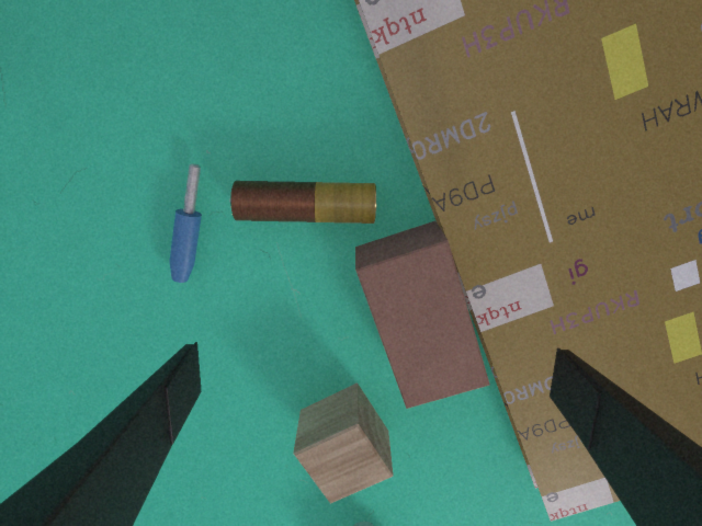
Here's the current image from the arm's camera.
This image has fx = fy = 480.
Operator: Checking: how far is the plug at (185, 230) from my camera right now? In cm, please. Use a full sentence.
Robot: Looking through the camera, the plug at (185, 230) is about 17.2 cm away.
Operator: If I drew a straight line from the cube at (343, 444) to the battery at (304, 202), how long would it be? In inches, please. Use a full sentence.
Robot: The direct distance between the cube at (343, 444) and the battery at (304, 202) works out to 3.6 in.
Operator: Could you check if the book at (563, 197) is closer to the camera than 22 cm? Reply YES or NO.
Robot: YES
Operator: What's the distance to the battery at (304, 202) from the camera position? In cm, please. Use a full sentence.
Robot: In camera coordinates, the battery at (304, 202) has a depth of 16.3 cm.
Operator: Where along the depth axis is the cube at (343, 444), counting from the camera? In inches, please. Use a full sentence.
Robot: In this image, the depth of the cube at (343, 444) is roughly 7.1 in.
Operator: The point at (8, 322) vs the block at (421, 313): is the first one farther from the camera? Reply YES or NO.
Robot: YES
